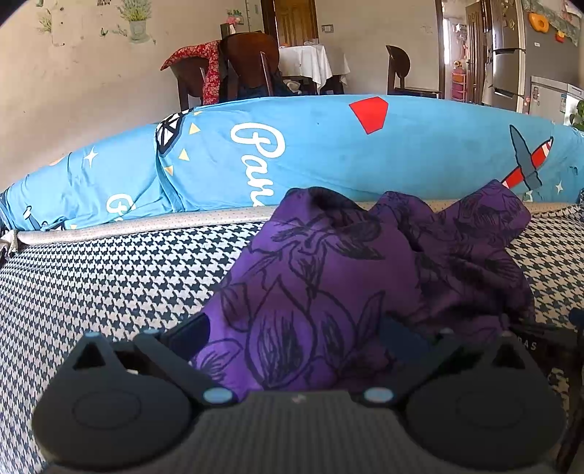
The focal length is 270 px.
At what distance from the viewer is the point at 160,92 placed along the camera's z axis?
142.5 cm

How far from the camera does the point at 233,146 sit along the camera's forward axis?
38.8 centimetres

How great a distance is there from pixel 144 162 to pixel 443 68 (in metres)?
4.04

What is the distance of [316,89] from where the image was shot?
1.56 meters

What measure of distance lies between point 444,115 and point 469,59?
14.583ft

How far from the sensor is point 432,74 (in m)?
2.85

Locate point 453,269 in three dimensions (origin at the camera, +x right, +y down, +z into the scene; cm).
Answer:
(13.8, 1.6, 21.2)

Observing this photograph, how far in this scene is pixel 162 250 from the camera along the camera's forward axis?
37.6cm

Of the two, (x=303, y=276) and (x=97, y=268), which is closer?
(x=303, y=276)

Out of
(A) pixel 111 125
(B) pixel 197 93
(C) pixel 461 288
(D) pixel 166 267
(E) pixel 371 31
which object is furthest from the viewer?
(E) pixel 371 31

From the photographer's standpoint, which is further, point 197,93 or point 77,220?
point 197,93

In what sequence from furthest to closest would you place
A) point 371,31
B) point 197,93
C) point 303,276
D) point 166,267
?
point 371,31
point 197,93
point 166,267
point 303,276

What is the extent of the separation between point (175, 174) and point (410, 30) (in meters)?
3.98

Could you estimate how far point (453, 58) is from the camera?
2.94 metres

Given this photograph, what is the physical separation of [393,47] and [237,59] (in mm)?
1487

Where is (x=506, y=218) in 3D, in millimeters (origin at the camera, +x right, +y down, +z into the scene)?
(314, -50, 320)

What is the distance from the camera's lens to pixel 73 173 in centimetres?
41.9

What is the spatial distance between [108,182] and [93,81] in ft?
4.02

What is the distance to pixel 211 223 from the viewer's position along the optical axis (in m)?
0.41

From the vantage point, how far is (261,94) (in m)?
1.29

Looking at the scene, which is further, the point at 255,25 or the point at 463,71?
the point at 463,71

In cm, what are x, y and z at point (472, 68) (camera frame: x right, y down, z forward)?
(264.6, -279.4, 277.7)

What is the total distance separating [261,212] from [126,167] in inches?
10.83
